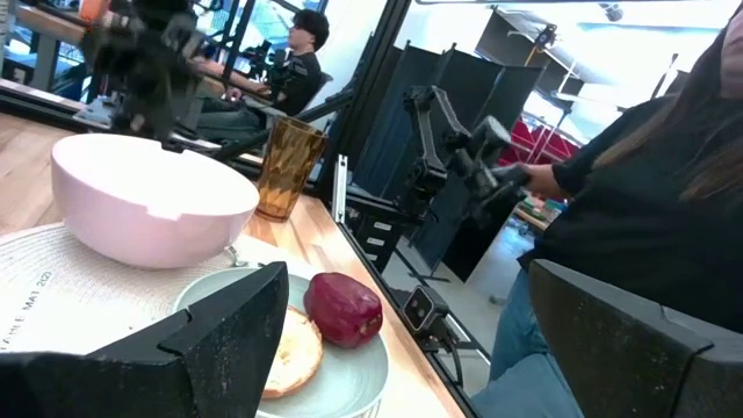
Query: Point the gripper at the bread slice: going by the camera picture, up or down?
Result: Down.
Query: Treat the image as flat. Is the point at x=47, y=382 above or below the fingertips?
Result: Below.
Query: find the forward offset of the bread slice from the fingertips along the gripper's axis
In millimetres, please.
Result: 148 mm.
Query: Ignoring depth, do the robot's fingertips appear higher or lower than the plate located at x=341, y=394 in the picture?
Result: Higher.
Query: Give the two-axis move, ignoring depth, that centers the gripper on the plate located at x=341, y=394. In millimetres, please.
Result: 39 mm left / 198 mm down.
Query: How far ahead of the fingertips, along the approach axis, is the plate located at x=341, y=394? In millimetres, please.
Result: 151 mm.
